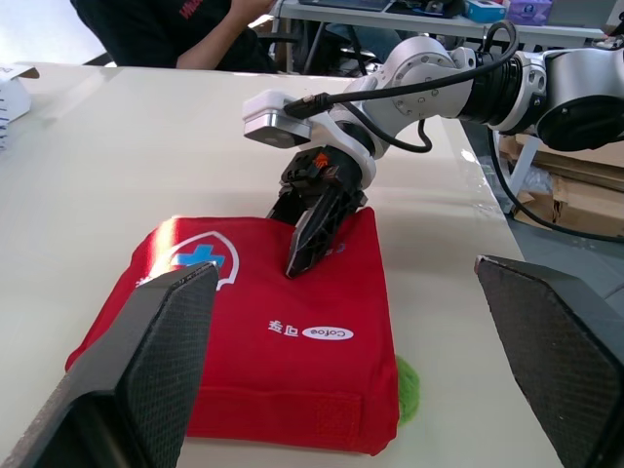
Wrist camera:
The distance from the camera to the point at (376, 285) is 24 cm.
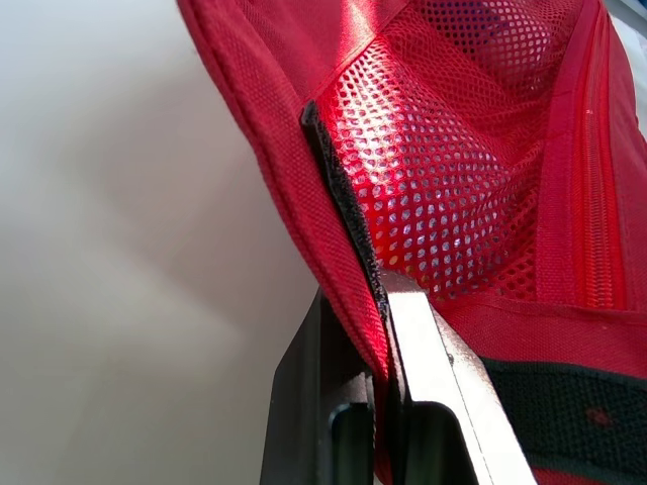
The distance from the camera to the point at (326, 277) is 6 cm.
